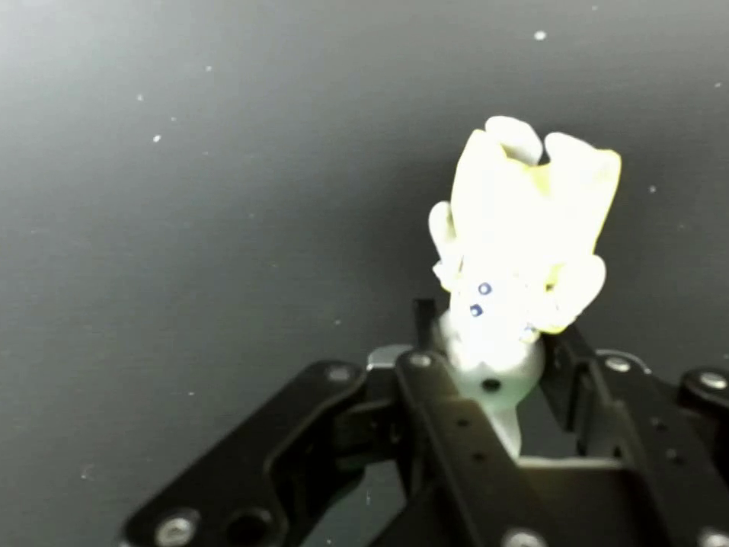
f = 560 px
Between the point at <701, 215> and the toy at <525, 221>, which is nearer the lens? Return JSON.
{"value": "toy at <525, 221>"}
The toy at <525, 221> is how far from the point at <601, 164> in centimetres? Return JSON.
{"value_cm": 2.3}
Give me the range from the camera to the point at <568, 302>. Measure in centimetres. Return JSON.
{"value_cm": 14.0}
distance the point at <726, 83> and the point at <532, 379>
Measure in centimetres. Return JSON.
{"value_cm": 10.4}
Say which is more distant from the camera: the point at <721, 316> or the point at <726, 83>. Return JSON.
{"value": "point at <721, 316>"}
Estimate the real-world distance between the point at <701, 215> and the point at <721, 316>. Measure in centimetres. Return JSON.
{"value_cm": 3.8}
